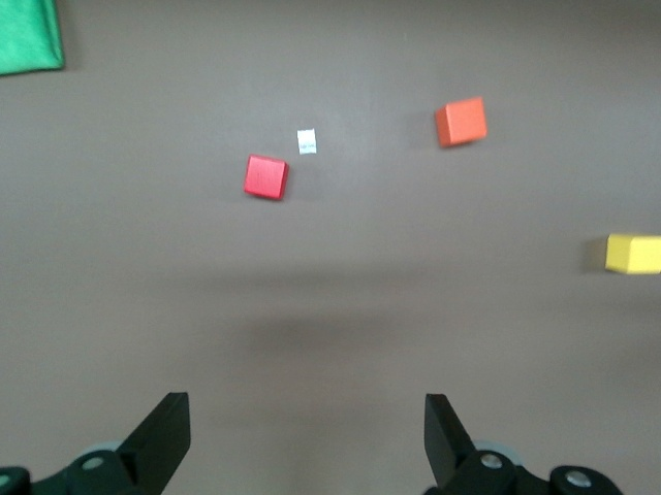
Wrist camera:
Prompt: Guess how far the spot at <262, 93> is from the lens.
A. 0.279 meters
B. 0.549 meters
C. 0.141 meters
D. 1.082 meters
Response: B.

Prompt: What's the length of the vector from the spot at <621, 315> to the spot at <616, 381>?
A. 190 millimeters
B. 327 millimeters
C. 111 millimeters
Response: C.

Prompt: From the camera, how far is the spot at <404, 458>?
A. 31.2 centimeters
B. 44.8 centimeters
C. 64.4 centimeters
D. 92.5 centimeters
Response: C.

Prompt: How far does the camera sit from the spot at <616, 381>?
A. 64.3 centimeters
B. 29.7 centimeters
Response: A.

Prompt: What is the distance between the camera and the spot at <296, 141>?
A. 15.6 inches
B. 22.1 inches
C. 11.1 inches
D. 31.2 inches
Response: B.

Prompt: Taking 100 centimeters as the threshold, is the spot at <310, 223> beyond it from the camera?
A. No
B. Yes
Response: A.

